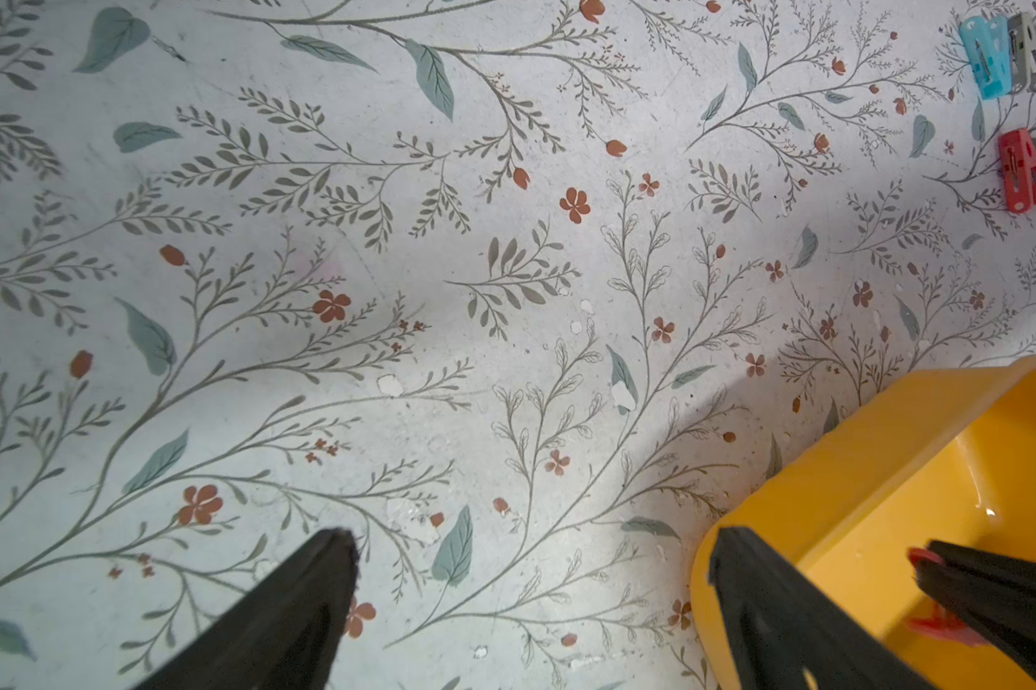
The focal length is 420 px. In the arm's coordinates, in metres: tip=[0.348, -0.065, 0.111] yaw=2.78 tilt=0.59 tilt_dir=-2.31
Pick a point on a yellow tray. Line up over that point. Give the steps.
Yellow tray: pixel (980, 458)
Spot straight below the gripper: (496, 439)
Gap right in the picture ≈ 0.329 m
Gap up in the picture ≈ -0.028 m
Picture right, in the arm's axes = (cos(yaw), sin(yaw)) = (cos(2.78), sin(2.78)) = (-0.935, 0.354)
Picture up, in the arm's axes = (-sin(yaw), cos(yaw)) = (-0.354, -0.935)
Move = gap right * picture right + gap up * picture up = 0.329 * (-0.935, 0.354) + (-0.028) * (-0.354, -0.935) = (-0.298, 0.143) m
Target = tip + move = (0.348, -0.065) + (-0.298, 0.143) = (0.050, 0.078) m
Length of the move = sqrt((-0.298)^2 + 0.143^2) = 0.331 m
Lined up to begin with (within 0.02 m)? 0.331 >= 0.02, so no
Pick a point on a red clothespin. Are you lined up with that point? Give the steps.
Red clothespin: pixel (1025, 178)
Spot straight below the gripper: (496, 439)
Gap right in the picture ≈ 0.384 m
Gap up in the picture ≈ 0.158 m
Picture right, in the arm's axes = (cos(yaw), sin(yaw)) = (cos(2.78), sin(2.78)) = (-0.935, 0.354)
Picture up, in the arm's axes = (-sin(yaw), cos(yaw)) = (-0.354, -0.935)
Move = gap right * picture right + gap up * picture up = 0.384 * (-0.935, 0.354) + 0.158 * (-0.354, -0.935) = (-0.415, -0.012) m
Target = tip + move = (0.348, -0.065) + (-0.415, -0.012) = (-0.067, -0.077) m
Length of the move = sqrt((-0.415)^2 + (-0.012)^2) = 0.415 m
Lined up (within 0.02 m)? 0.415 >= 0.02, so no
